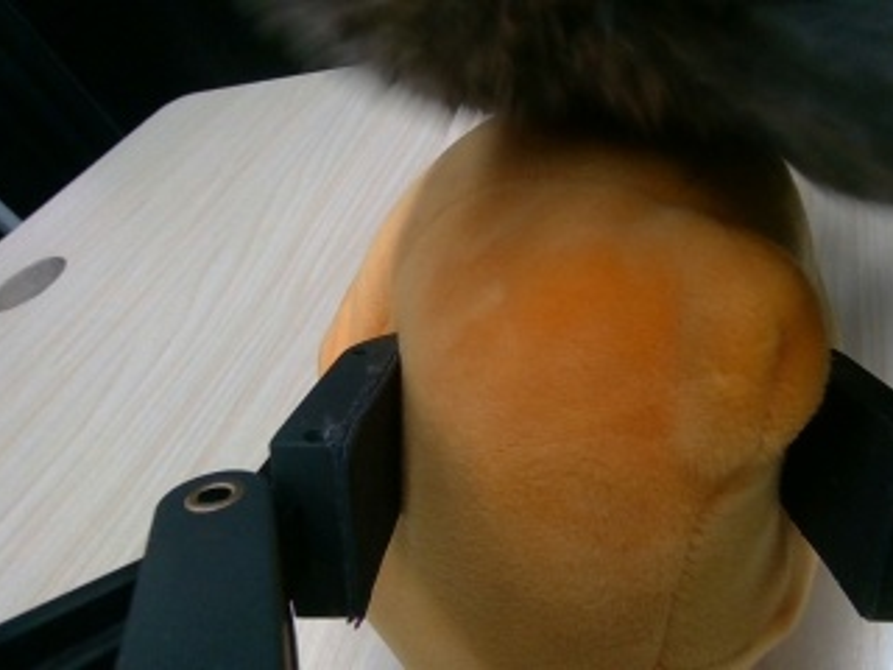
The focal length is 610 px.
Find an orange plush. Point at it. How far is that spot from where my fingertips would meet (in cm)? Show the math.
Where the fingertips would meet: pixel (584, 375), depth ≈ 11.4 cm
Orange plush: pixel (587, 283), depth ≈ 7.2 cm
Ahead = object depth - fingertip depth = 7.2 - 11.4 = -4.2 cm
Right of the fingertips ≈ -0.3 cm
Down from the fingertips ≈ -1.4 cm
Straight-line distance = √(ahead² + right² + down²) = √((-4.2)² + (-0.3)² + (-1.4)²) = 4.4 cm
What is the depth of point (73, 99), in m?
1.30
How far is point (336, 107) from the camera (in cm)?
43.4
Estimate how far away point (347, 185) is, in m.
0.35
